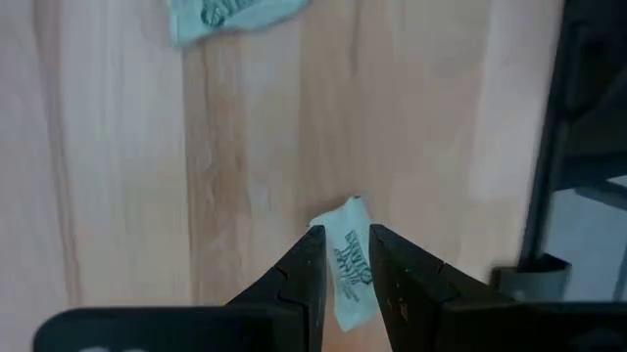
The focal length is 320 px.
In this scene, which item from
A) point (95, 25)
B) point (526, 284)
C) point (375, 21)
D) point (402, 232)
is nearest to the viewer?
point (95, 25)

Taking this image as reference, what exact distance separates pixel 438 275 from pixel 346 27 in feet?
0.347

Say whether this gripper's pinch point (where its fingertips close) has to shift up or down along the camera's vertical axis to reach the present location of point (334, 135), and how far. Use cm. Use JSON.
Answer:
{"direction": "up", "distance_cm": 3.8}

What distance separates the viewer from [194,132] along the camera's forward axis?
0.124 m

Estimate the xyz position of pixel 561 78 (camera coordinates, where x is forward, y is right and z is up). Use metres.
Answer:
(0.165, 0.129, 0.053)

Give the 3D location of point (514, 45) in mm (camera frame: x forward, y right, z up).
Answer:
(154, 98, 66)

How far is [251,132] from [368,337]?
0.120 m

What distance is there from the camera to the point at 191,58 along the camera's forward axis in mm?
119

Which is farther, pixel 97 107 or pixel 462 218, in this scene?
pixel 462 218

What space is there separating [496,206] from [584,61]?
0.293 ft

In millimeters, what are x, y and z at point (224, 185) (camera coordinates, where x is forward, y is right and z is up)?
(130, -37, -3)

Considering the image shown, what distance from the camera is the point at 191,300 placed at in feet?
0.445

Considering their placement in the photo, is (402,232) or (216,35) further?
(402,232)

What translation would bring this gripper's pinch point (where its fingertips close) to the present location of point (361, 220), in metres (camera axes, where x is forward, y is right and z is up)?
(0.033, 0.010, 0.001)

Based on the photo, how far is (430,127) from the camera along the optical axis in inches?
5.92

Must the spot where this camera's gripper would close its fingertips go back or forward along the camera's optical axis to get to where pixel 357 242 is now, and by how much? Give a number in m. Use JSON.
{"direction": "forward", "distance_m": 0.030}

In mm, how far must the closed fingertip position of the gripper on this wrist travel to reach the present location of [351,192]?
39

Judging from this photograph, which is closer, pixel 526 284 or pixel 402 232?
pixel 402 232

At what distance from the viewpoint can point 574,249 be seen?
19.3 cm

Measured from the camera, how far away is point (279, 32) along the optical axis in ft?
0.410

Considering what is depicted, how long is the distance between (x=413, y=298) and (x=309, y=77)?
0.095 meters

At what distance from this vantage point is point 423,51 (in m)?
0.142

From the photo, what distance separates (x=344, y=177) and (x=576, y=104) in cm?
13.8

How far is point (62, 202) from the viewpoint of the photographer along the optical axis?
116 millimetres

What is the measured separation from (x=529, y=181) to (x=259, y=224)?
147 millimetres

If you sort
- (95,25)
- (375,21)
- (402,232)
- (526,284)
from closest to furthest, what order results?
(95,25)
(375,21)
(402,232)
(526,284)

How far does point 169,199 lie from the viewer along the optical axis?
0.126 m
